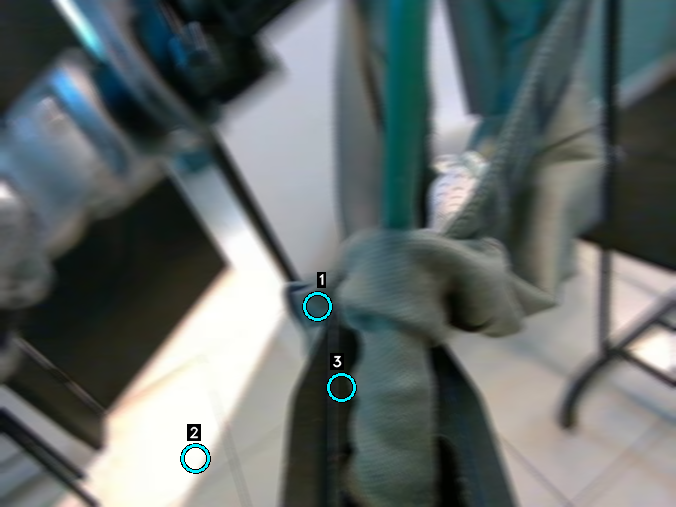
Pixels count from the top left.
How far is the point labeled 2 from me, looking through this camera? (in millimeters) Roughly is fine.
Looks like 1144 millimetres.
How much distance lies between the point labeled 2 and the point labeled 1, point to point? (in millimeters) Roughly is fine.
1219 millimetres
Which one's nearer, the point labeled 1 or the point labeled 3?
The point labeled 3 sits closer.
